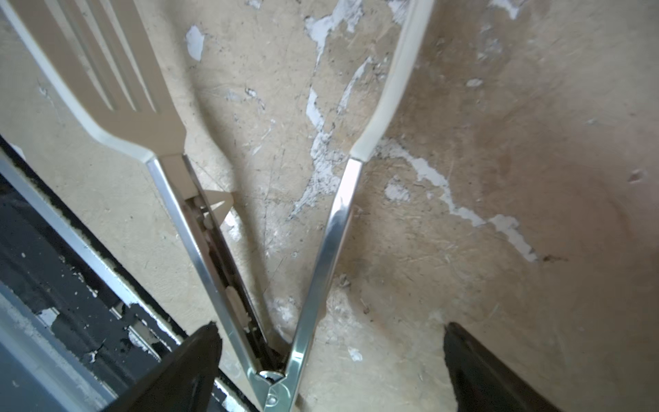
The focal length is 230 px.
**Question:** What's the range from the camera to the surface at <569, 91>? Use a full sentence.
**Answer:** Relative to the camera, the surface at <569, 91> sits at a depth of 124 mm.

**Question:** Estimate, in the real 3D scene, the distance from the surface at <569, 91> to the surface at <200, 120>. Use a full sentence.
**Answer:** The actual distance between the surface at <569, 91> and the surface at <200, 120> is close to 207 mm.

**Question:** Please estimate how far the surface at <185, 81> lies from the surface at <562, 103>. Use a full sentence.
**Answer:** Measured point to point, the surface at <185, 81> and the surface at <562, 103> are 212 mm apart.

